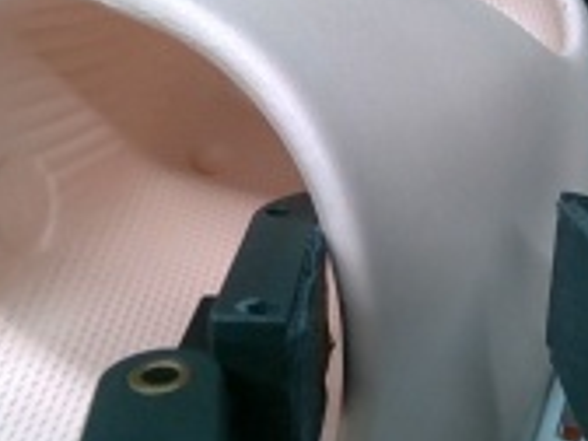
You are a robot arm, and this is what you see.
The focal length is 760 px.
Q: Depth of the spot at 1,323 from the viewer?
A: That's 5.6 inches.
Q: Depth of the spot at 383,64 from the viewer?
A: That's 3.8 inches.
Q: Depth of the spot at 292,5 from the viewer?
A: That's 3.7 inches.
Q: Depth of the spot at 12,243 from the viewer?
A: That's 5.7 inches.
